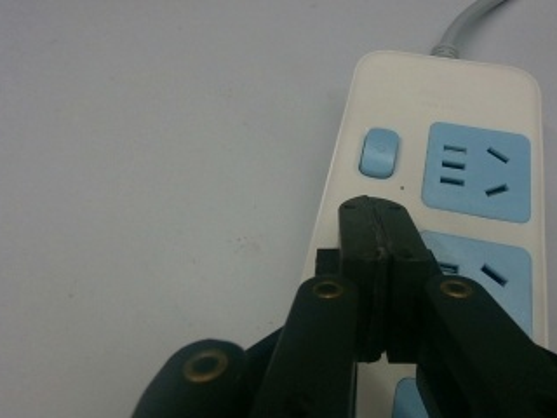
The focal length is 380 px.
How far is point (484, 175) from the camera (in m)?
0.122
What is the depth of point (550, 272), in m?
0.138
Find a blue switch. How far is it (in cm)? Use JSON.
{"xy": [380, 152], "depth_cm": 12.6}
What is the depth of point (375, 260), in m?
0.075
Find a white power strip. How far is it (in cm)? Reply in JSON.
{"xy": [453, 96], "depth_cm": 13.8}
